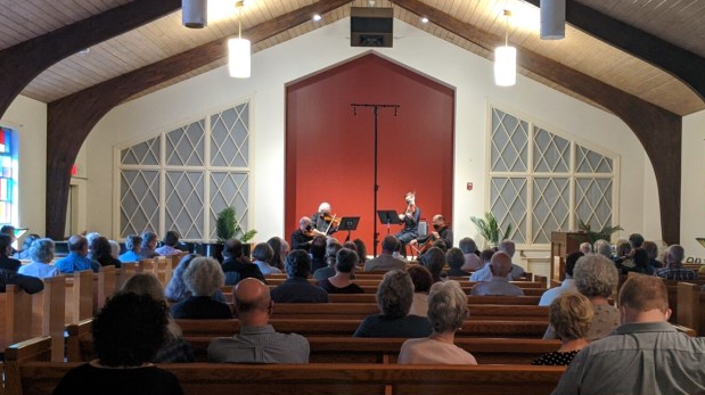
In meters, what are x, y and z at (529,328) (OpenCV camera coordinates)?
(0.87, 0.65, 4.10)

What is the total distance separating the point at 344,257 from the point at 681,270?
3.11 metres

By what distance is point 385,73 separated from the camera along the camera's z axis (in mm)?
14814

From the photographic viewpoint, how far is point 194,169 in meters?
13.9

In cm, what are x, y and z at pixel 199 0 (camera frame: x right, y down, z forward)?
(-154, -199, 837)

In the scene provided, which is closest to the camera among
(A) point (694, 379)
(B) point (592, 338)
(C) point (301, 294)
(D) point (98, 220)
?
(A) point (694, 379)

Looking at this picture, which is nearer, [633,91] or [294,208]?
[633,91]

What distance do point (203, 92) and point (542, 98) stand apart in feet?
18.9

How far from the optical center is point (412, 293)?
3529 millimetres

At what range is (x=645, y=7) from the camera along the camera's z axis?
8.93 metres

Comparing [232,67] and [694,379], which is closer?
[694,379]

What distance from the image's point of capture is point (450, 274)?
710 cm

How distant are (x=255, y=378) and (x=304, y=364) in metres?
0.15

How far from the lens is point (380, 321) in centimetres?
351

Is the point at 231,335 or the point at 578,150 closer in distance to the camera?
the point at 231,335

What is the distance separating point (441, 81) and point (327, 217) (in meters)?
3.30

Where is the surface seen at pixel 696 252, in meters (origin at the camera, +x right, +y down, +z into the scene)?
(4.89, 0.78, 11.72)

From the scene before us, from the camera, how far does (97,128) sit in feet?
45.5

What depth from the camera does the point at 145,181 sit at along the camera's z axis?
13912 mm

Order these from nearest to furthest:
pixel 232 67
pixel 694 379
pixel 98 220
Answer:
pixel 694 379, pixel 232 67, pixel 98 220

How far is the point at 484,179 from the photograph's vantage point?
46.3 ft

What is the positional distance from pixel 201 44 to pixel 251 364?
34.7 feet

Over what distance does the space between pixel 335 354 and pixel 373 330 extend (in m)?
0.23
